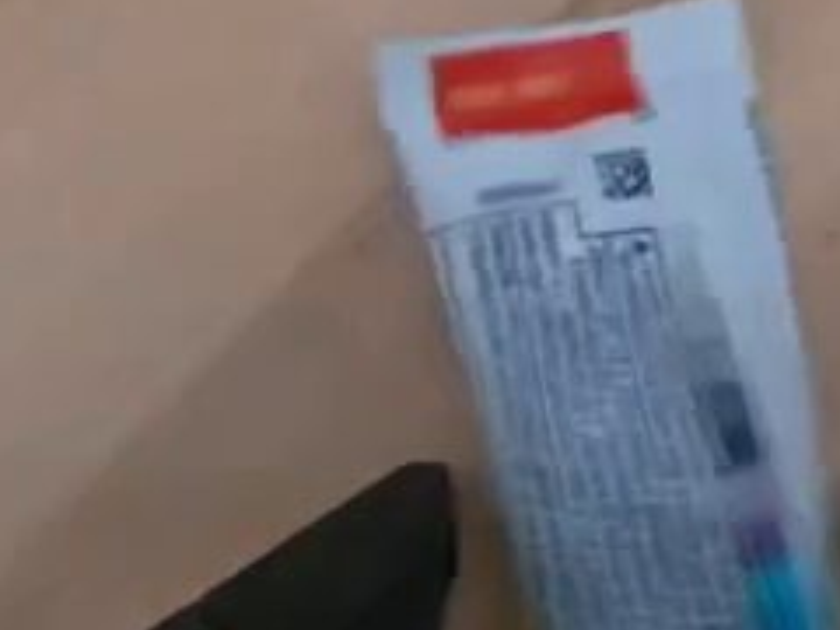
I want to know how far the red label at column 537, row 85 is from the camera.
About 10.1 cm

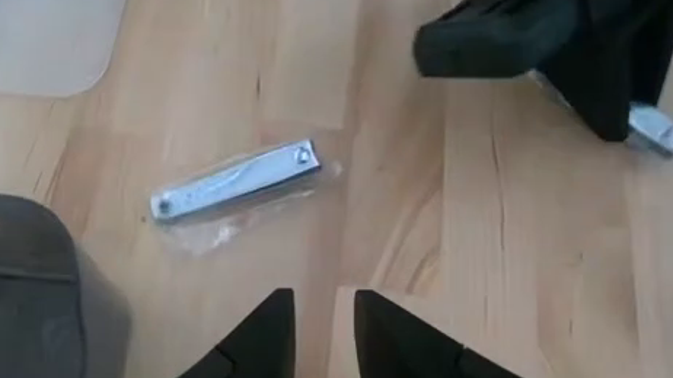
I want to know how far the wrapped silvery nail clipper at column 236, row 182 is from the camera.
About 21.9 cm

